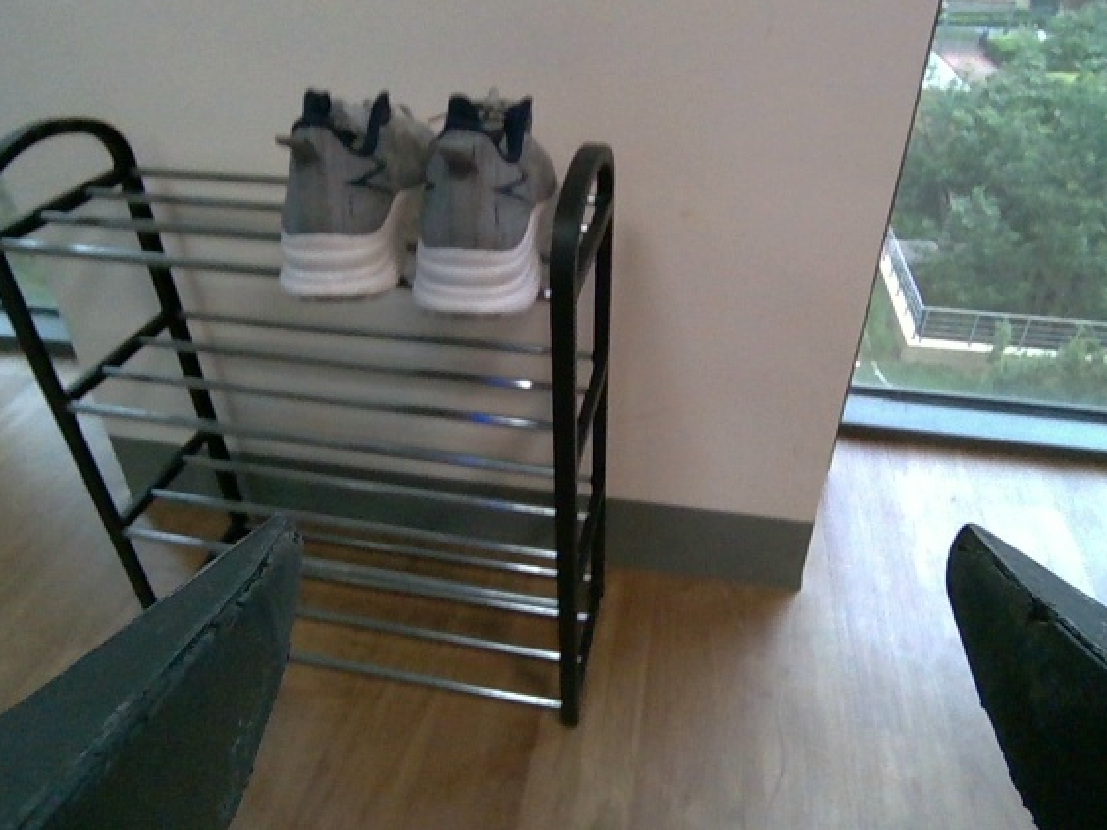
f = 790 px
The physical width of the grey sneaker @ (358, 154) comes out to 3.5 inches.
Measured end to end, the grey sneaker @ (358, 154) is approximately 5.3 inches.
The camera is separated from the white sole @ (322, 265) by 22.0 inches.
